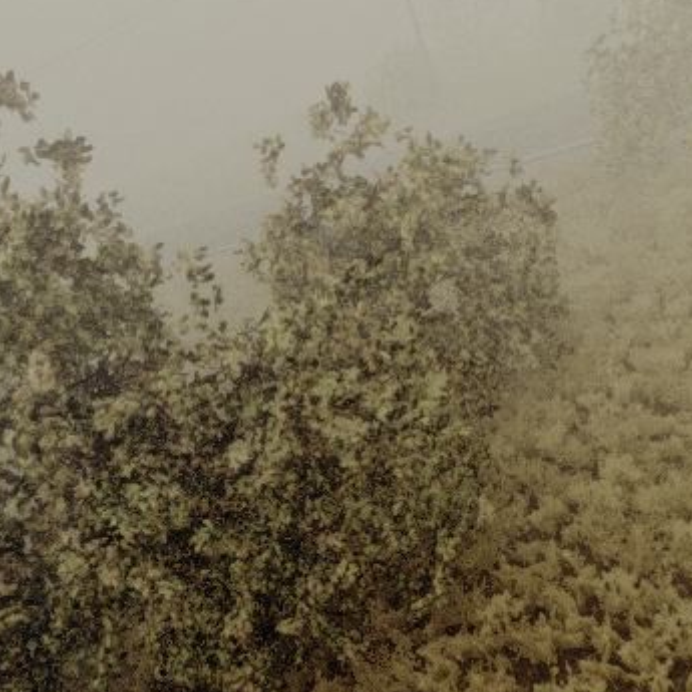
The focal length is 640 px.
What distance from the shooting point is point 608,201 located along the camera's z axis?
16365mm

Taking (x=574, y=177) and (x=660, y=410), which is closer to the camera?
(x=660, y=410)

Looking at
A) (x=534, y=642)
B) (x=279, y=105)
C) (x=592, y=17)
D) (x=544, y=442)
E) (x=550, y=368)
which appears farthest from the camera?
(x=279, y=105)

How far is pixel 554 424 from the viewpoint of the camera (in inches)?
399

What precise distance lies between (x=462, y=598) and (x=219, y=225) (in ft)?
83.5

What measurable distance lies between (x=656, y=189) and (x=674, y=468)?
30.1 feet

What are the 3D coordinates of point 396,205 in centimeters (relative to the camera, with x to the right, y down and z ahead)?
(62, -177, 801)

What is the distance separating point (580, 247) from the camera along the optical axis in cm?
1469

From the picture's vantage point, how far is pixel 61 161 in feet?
25.7

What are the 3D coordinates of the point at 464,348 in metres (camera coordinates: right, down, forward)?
(1.59, 0.01, 8.68)

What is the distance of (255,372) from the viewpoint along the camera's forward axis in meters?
7.72

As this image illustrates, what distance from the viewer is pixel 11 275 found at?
626 centimetres

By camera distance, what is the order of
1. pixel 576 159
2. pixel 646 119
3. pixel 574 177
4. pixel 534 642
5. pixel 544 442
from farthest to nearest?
1. pixel 576 159
2. pixel 574 177
3. pixel 646 119
4. pixel 544 442
5. pixel 534 642

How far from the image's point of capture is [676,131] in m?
18.6

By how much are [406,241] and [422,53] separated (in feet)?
96.5

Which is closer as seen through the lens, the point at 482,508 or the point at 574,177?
the point at 482,508

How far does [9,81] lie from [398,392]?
229 inches

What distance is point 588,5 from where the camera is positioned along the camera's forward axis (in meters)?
31.2

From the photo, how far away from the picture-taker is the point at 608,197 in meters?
16.2

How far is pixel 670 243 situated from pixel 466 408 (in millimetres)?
7347

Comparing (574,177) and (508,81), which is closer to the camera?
(574,177)

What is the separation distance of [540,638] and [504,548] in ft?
4.36
